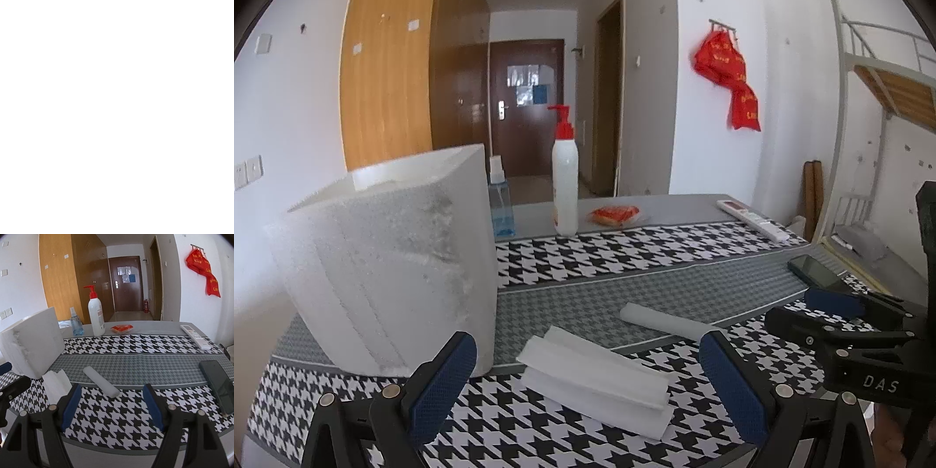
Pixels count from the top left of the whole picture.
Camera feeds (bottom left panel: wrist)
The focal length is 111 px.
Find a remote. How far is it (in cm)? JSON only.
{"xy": [195, 336], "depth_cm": 30.6}
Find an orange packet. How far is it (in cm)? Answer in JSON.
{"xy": [121, 328], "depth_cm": 40.4}
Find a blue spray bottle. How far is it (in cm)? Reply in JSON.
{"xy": [76, 324], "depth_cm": 43.6}
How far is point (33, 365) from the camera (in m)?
0.232
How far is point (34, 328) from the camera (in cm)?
22.9
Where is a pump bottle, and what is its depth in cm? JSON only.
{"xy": [96, 315], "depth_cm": 37.2}
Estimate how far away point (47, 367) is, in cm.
28.8
